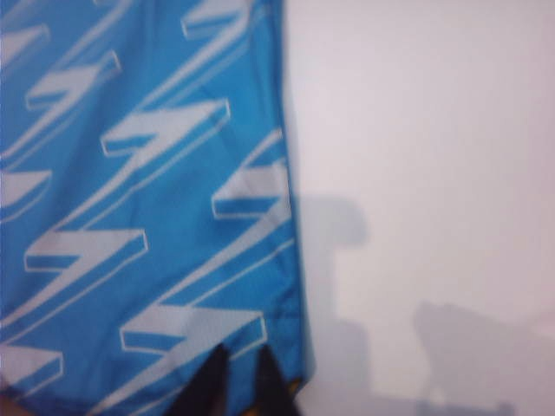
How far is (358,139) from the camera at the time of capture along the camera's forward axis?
0.650 feet

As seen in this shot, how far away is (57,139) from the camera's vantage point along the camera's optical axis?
0.270m

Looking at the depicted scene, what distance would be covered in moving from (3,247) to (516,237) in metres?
0.308

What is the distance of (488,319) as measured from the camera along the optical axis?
164mm

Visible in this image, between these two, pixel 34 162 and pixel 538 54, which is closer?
pixel 538 54

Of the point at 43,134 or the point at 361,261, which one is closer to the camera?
the point at 361,261

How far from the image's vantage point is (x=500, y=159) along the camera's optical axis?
0.173 meters

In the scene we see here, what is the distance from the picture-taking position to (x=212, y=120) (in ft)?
0.744

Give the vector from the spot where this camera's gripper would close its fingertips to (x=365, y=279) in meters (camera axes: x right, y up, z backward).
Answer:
(0.048, 0.003, -0.089)

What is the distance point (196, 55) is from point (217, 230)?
109 millimetres

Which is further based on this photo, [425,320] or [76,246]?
[76,246]

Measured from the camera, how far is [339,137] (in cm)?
20.2

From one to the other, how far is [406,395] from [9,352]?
243 mm

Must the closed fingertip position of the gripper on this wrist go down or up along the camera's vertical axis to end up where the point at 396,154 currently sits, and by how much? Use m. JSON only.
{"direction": "up", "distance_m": 0.062}

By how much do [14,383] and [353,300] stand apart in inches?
8.76

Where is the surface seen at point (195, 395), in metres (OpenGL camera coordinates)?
(-0.017, -0.037, -0.078)

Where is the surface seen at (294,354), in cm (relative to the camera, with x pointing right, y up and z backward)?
(0.6, -7.0, -18.7)

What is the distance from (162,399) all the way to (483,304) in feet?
0.539

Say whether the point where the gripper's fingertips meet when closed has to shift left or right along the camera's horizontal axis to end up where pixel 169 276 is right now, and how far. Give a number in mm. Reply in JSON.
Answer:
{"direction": "left", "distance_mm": 54}

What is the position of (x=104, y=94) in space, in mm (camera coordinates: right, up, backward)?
(-117, 74, -261)

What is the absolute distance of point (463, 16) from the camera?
192 millimetres

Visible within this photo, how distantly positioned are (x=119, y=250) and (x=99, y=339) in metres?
0.052

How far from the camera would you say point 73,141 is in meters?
0.264

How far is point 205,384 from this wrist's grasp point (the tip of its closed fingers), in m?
0.016

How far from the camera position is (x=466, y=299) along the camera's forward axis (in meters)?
0.169
